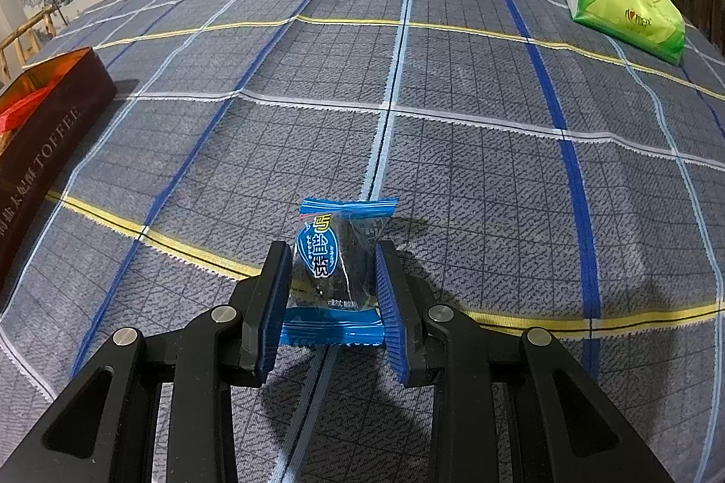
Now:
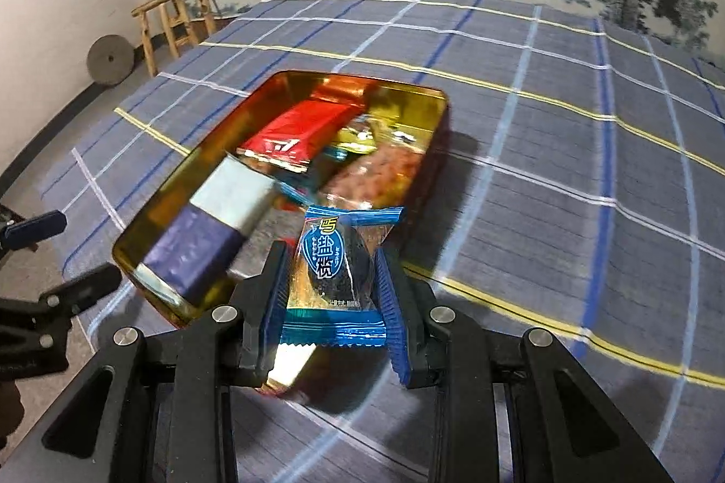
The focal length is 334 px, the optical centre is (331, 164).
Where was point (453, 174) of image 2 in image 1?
[108, 113]
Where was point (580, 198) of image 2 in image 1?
[208, 99]
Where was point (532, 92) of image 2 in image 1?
[220, 24]
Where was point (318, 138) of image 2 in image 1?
[22, 112]
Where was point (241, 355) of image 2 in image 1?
on the gripper
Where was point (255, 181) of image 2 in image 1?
out of view
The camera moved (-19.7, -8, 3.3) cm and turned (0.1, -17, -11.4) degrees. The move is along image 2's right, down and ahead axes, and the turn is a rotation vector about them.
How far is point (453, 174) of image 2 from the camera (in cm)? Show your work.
Same point in image 1: (108, 113)
Lens distortion: too large to triangulate
Depth ~ 24.9 cm
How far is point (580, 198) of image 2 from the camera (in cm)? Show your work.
Same point in image 1: (208, 99)
Lens distortion: too large to triangulate
Depth ~ 20.1 cm
